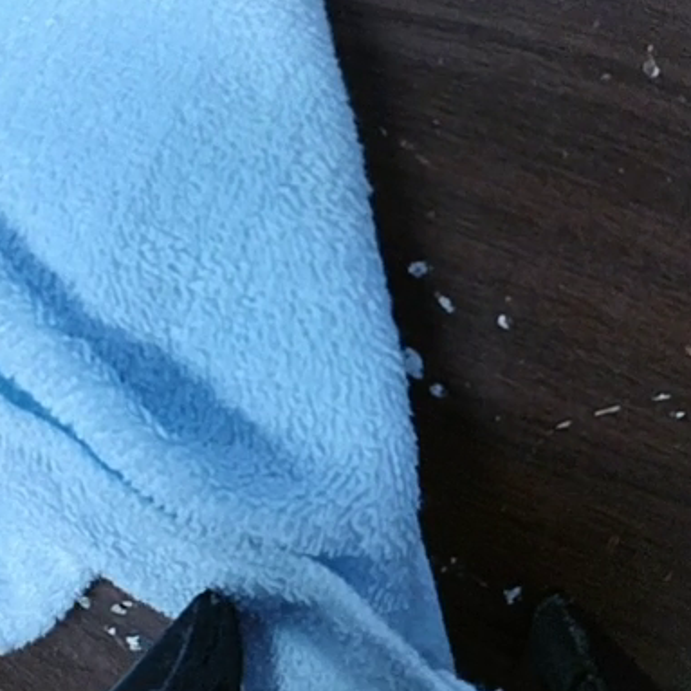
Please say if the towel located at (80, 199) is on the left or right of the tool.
Left, no doubt.

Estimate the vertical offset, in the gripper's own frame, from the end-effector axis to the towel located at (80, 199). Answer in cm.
Go 6.1 cm up.

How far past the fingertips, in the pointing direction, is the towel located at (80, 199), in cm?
About 4.1 cm, forward only.

